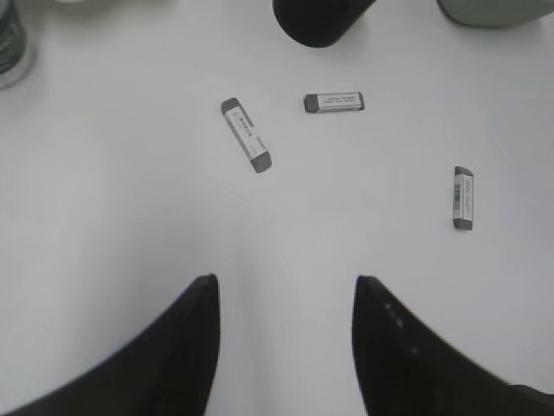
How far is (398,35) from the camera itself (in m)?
0.440

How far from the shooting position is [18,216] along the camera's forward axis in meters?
0.290

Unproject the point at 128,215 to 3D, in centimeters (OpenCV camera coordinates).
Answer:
(-10.9, 1.7, 31.4)

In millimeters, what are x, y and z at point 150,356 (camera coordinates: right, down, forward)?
(-23, 30, 78)

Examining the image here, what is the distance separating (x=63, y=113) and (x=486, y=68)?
0.428m

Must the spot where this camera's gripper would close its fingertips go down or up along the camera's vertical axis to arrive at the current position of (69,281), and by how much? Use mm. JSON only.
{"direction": "down", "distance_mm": 29}

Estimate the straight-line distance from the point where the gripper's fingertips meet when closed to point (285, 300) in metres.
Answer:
0.229

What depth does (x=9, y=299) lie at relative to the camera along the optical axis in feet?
0.914

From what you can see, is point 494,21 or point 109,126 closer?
point 109,126

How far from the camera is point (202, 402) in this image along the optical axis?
0.332 feet

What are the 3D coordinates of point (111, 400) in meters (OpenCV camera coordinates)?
(-0.025, 0.031, 0.064)

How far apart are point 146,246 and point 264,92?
16.4cm

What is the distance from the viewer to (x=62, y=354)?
0.928ft

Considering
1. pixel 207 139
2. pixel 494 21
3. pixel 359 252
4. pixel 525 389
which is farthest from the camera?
pixel 494 21

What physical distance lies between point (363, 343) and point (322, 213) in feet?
0.867

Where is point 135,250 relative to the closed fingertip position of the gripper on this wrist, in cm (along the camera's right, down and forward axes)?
(-10.5, 1.0, 19.0)

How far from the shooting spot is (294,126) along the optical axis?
1.238ft

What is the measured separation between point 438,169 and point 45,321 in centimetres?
35.9

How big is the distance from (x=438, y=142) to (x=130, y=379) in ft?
1.357

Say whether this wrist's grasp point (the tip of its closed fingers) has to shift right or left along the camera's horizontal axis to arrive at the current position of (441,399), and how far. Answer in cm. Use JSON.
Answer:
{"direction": "right", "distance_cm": 2.2}

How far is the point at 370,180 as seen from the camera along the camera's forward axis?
0.394 meters

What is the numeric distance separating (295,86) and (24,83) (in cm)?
21.3

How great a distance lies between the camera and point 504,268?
1.407 ft

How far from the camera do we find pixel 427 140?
0.426 metres

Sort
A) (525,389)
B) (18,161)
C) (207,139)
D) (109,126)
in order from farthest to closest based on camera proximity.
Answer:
(525,389) → (207,139) → (109,126) → (18,161)

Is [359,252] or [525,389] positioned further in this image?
[525,389]

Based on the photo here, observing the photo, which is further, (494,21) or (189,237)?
(494,21)
